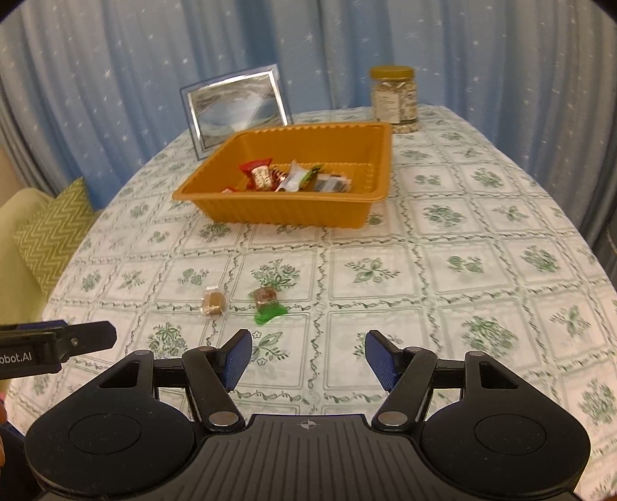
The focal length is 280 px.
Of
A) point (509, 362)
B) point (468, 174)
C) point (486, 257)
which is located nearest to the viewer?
point (509, 362)

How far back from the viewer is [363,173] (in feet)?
1.36

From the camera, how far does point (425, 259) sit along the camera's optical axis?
28.2cm

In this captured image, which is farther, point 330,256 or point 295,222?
point 295,222

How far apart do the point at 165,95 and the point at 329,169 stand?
0.69 meters

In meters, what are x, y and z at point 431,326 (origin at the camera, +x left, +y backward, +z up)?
(-0.105, -0.226, -0.051)

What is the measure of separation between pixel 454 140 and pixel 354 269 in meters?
0.39

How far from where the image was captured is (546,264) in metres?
0.24

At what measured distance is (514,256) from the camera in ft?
0.85

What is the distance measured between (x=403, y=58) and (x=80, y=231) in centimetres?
116.5

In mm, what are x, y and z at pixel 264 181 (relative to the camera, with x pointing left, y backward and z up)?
(60, -389, 119)

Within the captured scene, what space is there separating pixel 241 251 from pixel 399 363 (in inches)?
10.70

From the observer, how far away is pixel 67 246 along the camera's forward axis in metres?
0.75

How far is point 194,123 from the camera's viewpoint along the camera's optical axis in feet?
1.71

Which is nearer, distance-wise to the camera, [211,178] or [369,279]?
[369,279]

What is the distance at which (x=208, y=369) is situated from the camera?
0.08m

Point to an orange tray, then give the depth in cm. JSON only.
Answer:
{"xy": [293, 216], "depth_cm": 33.7}

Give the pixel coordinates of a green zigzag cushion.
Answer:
(54, 231)

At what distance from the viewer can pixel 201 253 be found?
349 millimetres
